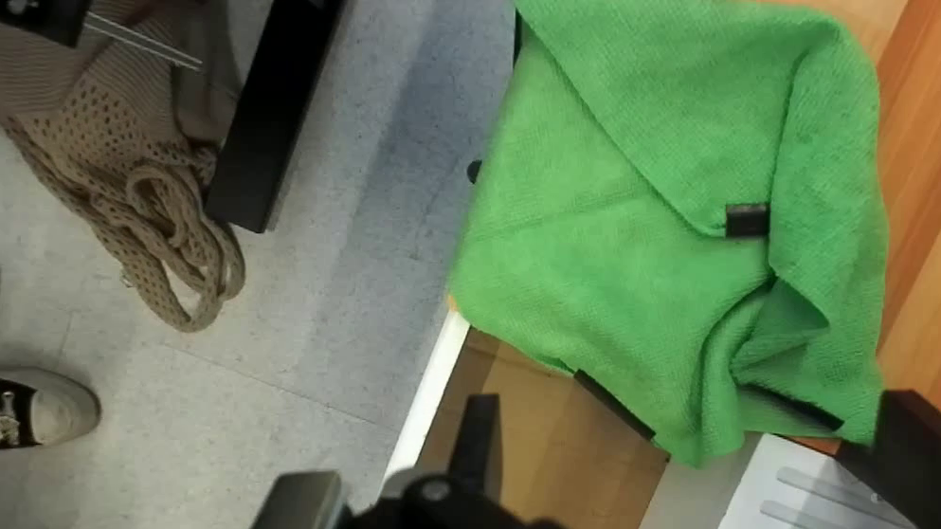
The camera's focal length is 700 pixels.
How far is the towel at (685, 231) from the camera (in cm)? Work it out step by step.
Actual span ≈ 17.7 cm
Edges: (466, 222), (886, 240)
Span in pixels = √((886 − 466)² + (240 − 222)²) = 420 px
Depth = focal length × actual span / span in pixels = 700 × 17.7 / 420 = 29.5 cm
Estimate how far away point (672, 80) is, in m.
0.283
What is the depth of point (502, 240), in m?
0.301
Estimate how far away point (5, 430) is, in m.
0.806
